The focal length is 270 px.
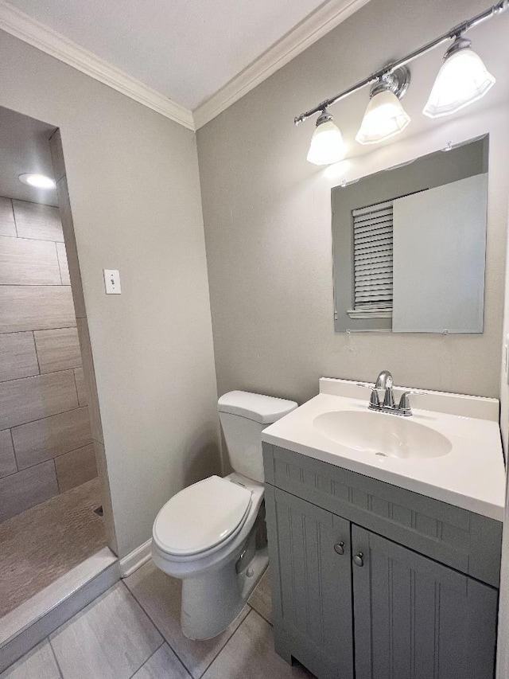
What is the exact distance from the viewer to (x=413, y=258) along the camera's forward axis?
3.29 feet

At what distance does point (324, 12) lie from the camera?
3.37 feet

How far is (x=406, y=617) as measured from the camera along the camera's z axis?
692 mm

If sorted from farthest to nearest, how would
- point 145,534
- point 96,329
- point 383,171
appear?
point 145,534, point 96,329, point 383,171

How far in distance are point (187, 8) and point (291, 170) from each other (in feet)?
2.15

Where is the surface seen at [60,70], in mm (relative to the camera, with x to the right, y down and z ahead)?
(-780, -1078, 1103)

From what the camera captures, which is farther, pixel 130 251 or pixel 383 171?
pixel 130 251

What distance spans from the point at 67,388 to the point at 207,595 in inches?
62.7

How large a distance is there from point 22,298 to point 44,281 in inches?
6.7

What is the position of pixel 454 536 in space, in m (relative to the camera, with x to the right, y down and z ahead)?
(0.44, 0.43, 0.60)

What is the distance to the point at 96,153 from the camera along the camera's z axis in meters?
1.22

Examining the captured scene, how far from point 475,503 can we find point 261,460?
35.4 inches

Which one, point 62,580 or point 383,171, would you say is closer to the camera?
point 383,171

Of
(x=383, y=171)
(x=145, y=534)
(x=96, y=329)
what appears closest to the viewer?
(x=383, y=171)

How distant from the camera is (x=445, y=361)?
0.99m

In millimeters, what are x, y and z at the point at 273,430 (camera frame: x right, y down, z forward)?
(63, 306, 928)

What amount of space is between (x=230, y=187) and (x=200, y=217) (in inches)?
10.6

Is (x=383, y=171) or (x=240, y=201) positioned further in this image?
(x=240, y=201)

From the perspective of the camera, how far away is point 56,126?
110cm

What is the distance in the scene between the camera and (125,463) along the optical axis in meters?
1.35

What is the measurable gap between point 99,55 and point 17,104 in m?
0.43

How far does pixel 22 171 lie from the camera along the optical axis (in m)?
1.40

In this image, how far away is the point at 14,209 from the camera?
1717 millimetres
